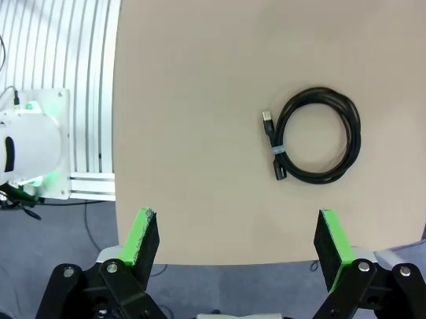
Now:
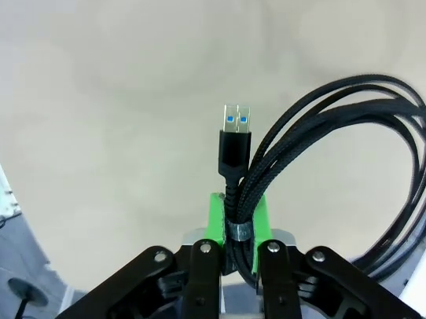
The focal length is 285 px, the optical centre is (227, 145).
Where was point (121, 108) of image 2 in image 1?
[230, 89]
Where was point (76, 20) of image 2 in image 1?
[213, 30]
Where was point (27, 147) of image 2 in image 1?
[148, 105]
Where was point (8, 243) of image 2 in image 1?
[4, 273]
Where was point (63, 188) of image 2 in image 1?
[166, 143]
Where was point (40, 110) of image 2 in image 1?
[171, 80]
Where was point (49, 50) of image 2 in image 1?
[190, 43]
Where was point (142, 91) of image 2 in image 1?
[246, 81]
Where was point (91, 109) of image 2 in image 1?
[210, 86]
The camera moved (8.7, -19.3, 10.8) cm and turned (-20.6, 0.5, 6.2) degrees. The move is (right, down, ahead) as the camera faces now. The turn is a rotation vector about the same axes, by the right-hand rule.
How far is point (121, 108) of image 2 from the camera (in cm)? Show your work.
Match in image 1: (230, 89)
Lens distortion: too large to triangulate
Estimated depth ≈ 26.2 cm
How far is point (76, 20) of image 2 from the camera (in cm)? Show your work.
Match in image 1: (213, 30)
Lens distortion: too large to triangulate
Estimated depth ≈ 21.9 cm
